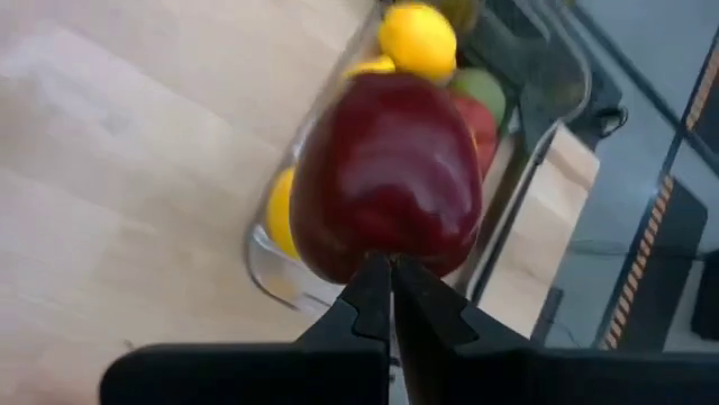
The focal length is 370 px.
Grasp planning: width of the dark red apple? 6.2 cm.
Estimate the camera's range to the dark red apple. 11.0 cm.
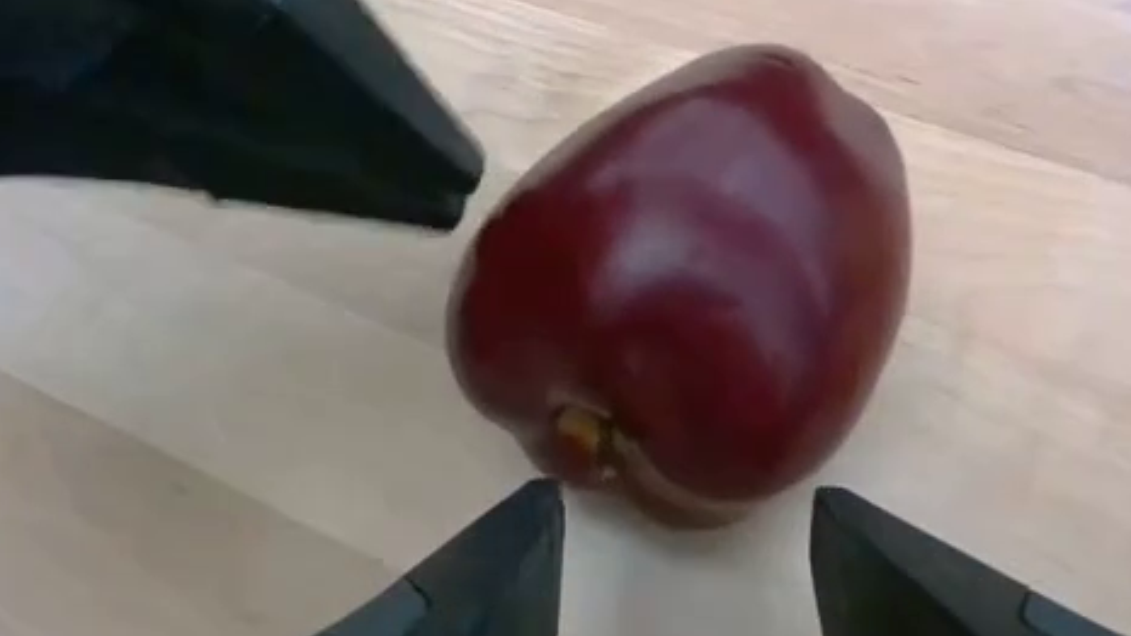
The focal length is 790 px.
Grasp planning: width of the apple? 8.5 cm.
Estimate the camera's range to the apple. 10.9 cm.
